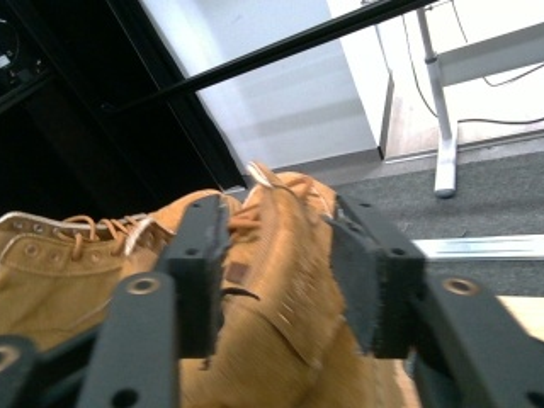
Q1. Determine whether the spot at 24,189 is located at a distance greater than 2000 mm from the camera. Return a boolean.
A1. False

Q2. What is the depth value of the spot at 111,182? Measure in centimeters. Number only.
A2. 142.0

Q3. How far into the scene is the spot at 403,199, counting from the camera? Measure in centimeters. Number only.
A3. 149.6

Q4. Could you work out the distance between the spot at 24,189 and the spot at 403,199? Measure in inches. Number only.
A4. 54.5

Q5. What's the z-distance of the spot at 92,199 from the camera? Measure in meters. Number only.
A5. 1.368

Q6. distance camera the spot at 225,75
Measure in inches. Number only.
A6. 41.0

